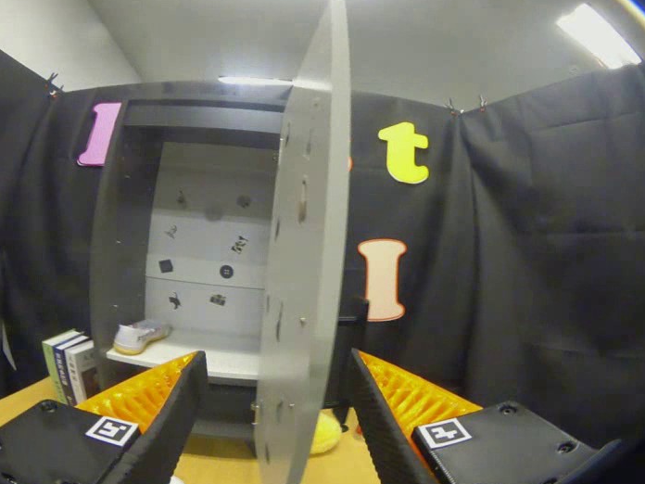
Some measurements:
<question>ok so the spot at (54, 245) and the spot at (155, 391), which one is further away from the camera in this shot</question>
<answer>the spot at (54, 245)</answer>
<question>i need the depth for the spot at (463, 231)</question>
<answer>about 0.562 metres</answer>
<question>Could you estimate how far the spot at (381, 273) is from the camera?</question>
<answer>about 0.519 metres</answer>
